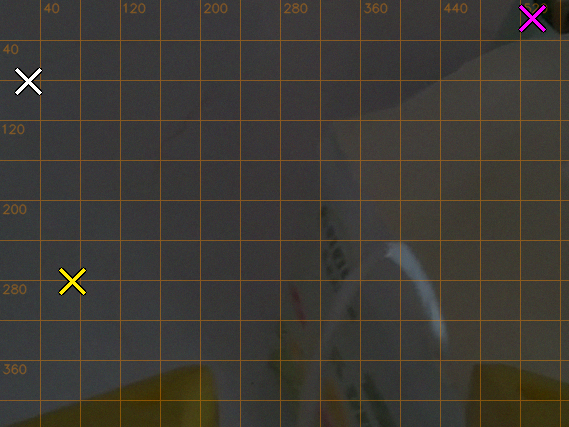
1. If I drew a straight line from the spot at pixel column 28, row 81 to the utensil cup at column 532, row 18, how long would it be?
~39.6 cm
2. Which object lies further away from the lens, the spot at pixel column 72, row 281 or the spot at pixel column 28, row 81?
The spot at pixel column 28, row 81
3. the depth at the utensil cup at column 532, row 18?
~37.4 cm
